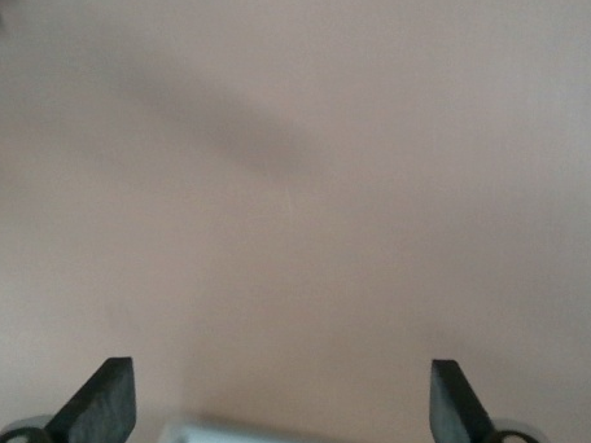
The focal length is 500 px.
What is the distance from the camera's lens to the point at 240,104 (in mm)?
338

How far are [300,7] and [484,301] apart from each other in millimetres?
242

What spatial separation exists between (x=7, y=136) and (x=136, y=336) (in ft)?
0.598

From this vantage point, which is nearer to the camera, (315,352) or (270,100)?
(270,100)

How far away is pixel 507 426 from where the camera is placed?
399mm

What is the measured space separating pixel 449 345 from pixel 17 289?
0.347 meters

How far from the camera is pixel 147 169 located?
1.197 feet

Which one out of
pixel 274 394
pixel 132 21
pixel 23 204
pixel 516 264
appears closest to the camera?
pixel 132 21

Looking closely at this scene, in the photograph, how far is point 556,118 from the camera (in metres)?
0.312

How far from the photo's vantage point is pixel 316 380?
0.409 metres

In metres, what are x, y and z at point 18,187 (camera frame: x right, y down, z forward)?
(-0.209, -0.026, 0.385)

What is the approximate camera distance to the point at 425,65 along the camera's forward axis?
312 mm

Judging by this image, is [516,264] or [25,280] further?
[25,280]

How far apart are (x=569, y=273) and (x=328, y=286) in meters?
0.171

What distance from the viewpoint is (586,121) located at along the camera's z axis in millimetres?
310

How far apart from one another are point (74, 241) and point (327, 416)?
246 millimetres

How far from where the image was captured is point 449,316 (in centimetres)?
37.2

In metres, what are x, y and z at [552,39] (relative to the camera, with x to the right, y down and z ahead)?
(0.158, -0.112, 0.296)

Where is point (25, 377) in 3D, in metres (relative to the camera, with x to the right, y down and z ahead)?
(-0.235, 0.136, 0.450)

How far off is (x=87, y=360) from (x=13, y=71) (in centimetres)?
23.8

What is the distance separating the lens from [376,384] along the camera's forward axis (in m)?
0.402

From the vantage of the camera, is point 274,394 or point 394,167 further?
point 274,394

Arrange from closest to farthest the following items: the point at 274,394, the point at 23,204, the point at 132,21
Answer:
the point at 132,21
the point at 23,204
the point at 274,394
